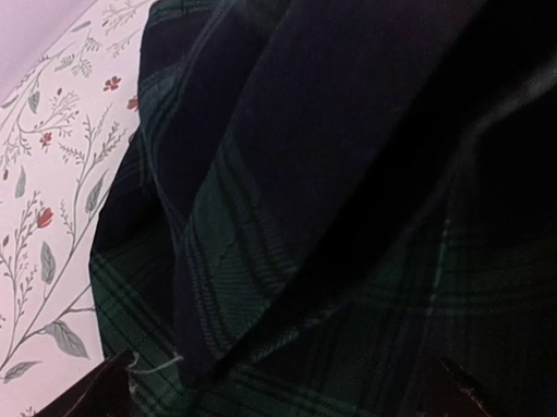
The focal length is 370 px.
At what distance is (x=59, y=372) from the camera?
0.580 ft

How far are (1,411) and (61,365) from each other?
0.07 meters

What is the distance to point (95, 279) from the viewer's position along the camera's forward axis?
19.0cm

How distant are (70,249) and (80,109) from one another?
120 millimetres

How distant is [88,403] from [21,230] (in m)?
0.21

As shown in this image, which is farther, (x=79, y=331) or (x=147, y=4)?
(x=147, y=4)

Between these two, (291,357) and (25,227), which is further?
(25,227)

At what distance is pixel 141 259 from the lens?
189 millimetres

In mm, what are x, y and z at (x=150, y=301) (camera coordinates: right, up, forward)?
(-65, -48, 180)

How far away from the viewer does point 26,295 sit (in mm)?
201

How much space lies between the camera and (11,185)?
0.800 ft

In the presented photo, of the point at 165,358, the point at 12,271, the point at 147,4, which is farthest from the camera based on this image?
the point at 147,4

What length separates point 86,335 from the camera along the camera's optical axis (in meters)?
0.18

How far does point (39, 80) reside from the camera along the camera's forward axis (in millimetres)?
295

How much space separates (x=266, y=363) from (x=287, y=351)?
11mm

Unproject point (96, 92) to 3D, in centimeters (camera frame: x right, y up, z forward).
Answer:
(-14.6, 9.3, 26.4)

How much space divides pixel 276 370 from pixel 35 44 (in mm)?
402

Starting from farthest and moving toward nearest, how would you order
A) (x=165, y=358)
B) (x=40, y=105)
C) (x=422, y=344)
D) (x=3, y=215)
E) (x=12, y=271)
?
(x=40, y=105)
(x=3, y=215)
(x=12, y=271)
(x=165, y=358)
(x=422, y=344)

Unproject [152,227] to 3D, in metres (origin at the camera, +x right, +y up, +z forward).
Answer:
(-0.069, -0.010, 0.195)

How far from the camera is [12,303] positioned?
201mm

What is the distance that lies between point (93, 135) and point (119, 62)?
2.92 inches

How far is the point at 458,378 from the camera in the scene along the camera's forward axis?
0.08 meters

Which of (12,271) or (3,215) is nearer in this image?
(12,271)
